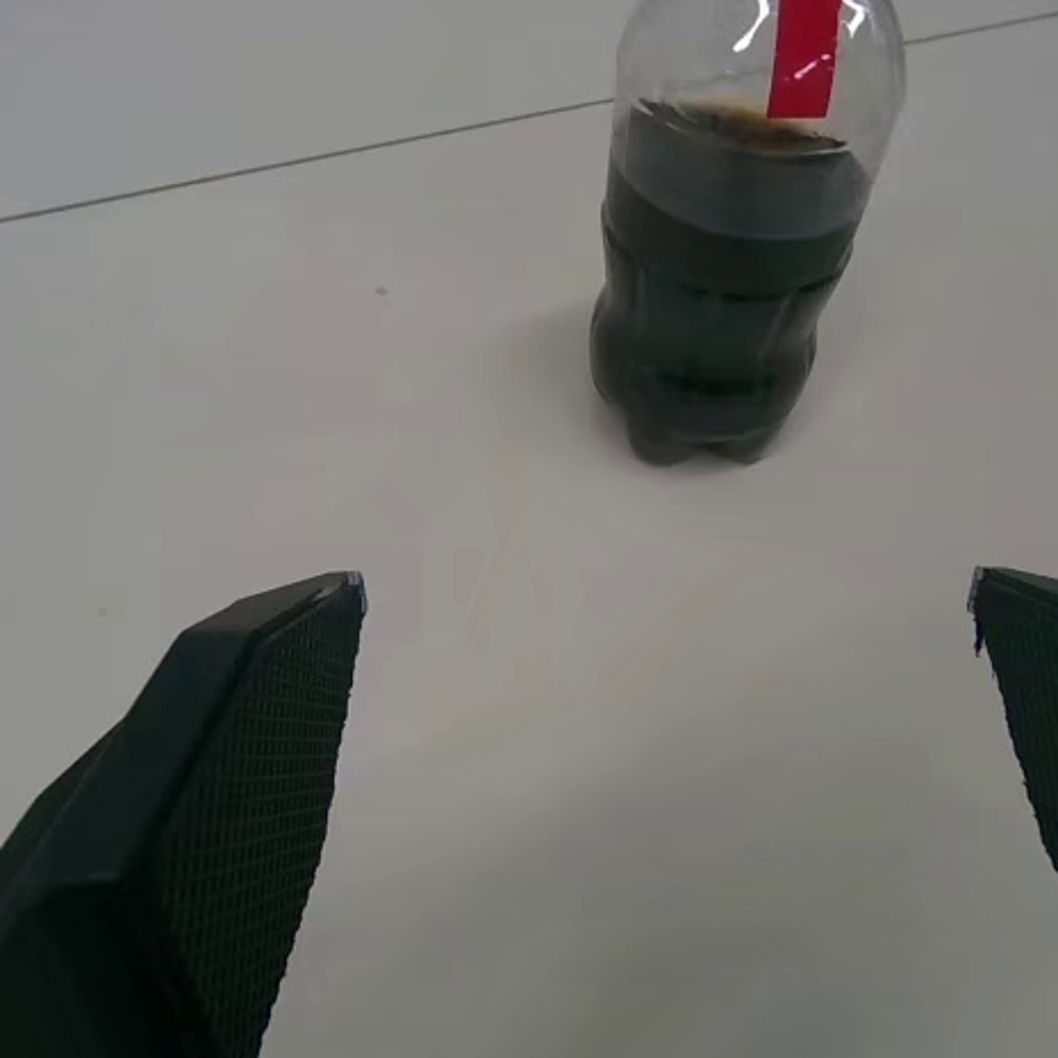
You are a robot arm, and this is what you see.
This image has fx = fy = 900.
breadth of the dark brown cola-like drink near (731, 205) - 51 mm
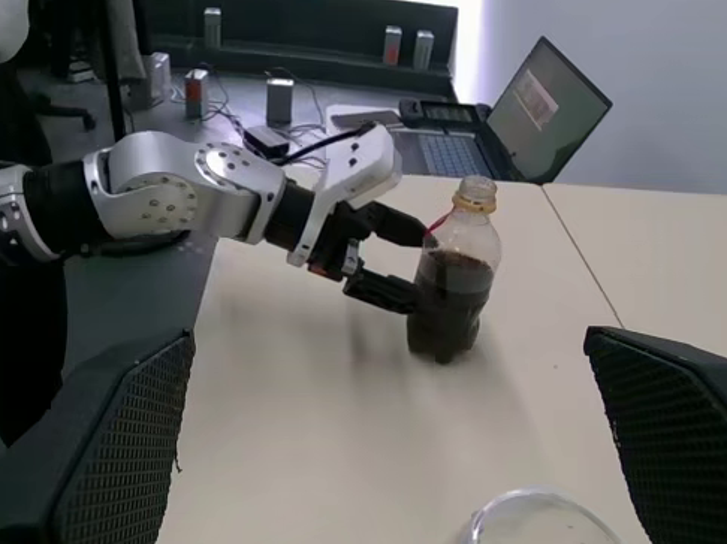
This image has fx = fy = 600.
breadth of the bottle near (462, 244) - 55 mm
